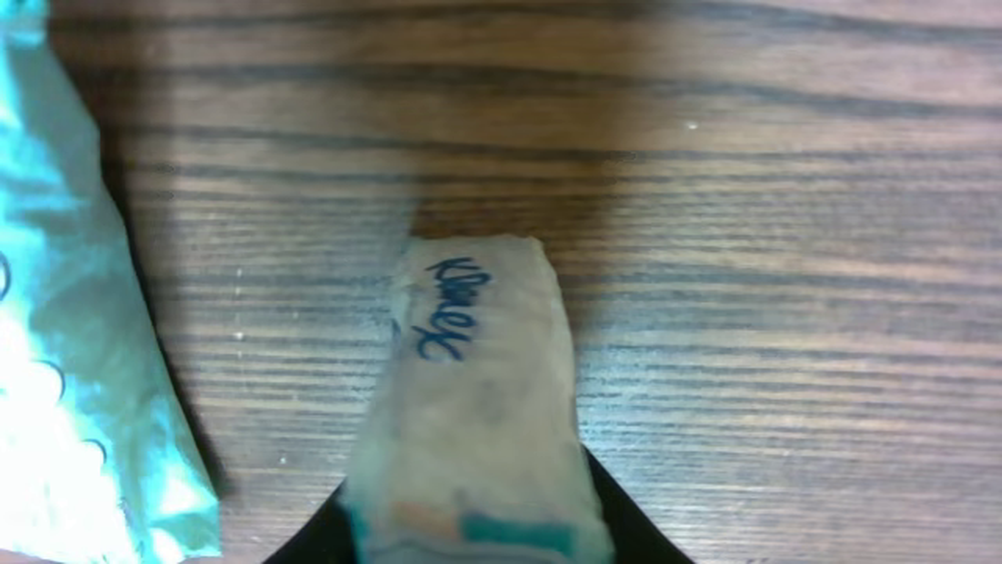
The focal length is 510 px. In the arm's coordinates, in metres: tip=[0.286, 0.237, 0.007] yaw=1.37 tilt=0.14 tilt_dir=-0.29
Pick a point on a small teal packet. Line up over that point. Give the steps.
Small teal packet: at (105, 488)
Going straight down, the gripper lands at: (497, 411)
Offset right in the image ≈ -0.067 m
Offset up in the image ≈ 0.003 m
Image right, in the arm's axes = (cos(yaw), sin(yaw)) = (cos(1.37), sin(1.37)) = (0.199, 0.980)
Image up, in the arm's axes = (-sin(yaw), cos(yaw)) = (-0.980, 0.199)
Move = offset right × image right + offset up × image up = -0.067 × (0.199, 0.980) + 0.003 × (-0.980, 0.199) = (-0.016, -0.065) m
Target = tip + move = (0.286, 0.237) + (-0.016, -0.065) = (0.270, 0.172) m
Distance to move = √((-0.016)² + (-0.065)²) = 0.067 m
Lined up before the move (within 0.02 m)? 0.067 ≥ 0.02, so no
